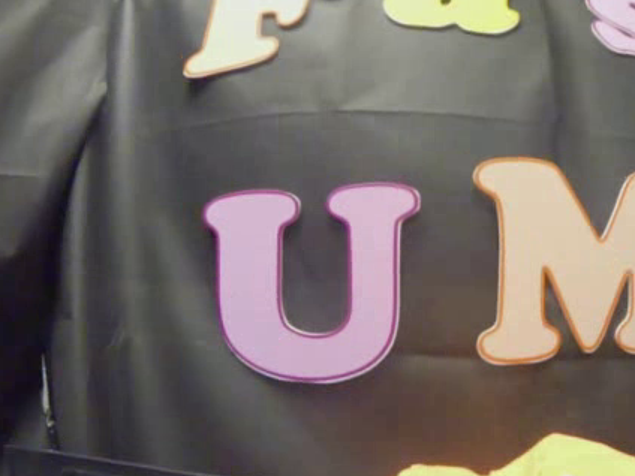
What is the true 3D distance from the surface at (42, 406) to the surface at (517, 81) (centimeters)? 87.8
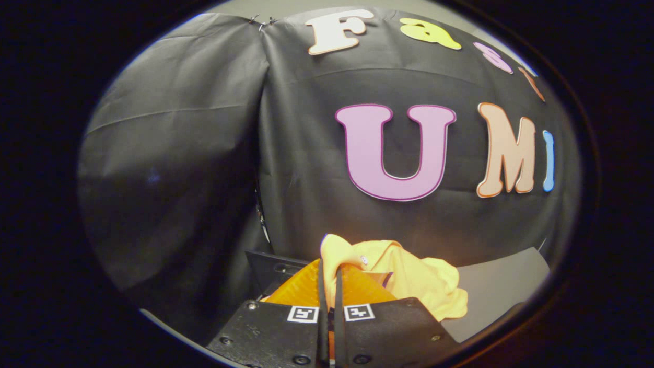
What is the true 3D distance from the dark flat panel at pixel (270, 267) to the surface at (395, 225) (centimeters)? 36.1
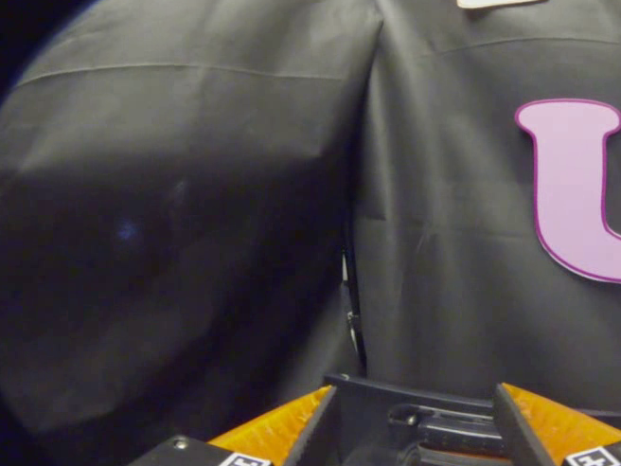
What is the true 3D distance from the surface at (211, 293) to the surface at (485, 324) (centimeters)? 38.3
